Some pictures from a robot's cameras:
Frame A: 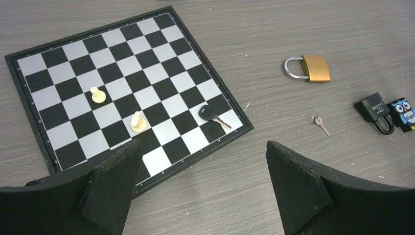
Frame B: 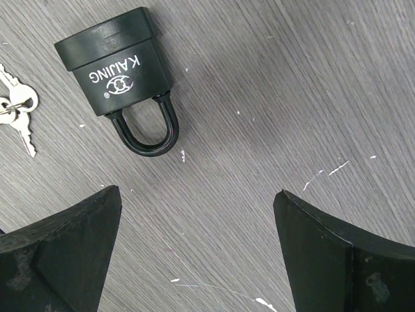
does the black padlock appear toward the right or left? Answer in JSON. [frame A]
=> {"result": "right"}
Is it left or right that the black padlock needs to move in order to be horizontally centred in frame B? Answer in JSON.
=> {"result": "right"}
